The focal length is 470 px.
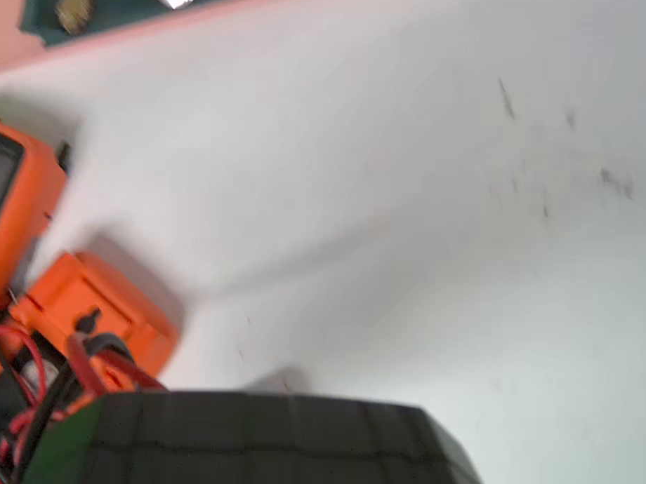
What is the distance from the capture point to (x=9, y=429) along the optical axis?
0.668 feet

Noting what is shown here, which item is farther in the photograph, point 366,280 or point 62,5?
point 62,5

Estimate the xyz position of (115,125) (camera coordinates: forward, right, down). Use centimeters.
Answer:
(29.1, -13.7, -7.1)

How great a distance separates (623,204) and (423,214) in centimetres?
9.7

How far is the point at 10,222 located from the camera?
0.238 meters

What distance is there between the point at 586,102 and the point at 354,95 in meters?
0.122

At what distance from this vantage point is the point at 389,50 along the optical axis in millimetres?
296

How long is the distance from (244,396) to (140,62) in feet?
0.945

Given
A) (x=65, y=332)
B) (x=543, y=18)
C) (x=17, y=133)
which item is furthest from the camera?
(x=543, y=18)

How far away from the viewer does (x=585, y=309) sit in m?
0.267

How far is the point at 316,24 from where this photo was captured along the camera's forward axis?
11.82 inches

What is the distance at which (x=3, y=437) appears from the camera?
201mm

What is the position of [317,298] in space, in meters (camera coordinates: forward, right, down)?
(0.269, -0.006, 0.030)

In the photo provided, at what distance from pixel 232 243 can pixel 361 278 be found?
76 millimetres

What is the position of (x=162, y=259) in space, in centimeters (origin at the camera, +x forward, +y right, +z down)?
(27.4, -9.8, 1.0)

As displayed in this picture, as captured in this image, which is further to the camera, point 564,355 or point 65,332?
point 564,355

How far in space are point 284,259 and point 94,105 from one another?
16.2 cm

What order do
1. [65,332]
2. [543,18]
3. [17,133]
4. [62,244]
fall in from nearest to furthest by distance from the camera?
[65,332]
[17,133]
[62,244]
[543,18]

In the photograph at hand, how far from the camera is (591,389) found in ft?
0.851

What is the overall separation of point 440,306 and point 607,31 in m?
0.169

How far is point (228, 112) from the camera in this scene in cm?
29.1

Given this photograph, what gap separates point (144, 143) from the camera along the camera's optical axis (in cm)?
28.8

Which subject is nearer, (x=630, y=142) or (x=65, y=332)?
(x=65, y=332)
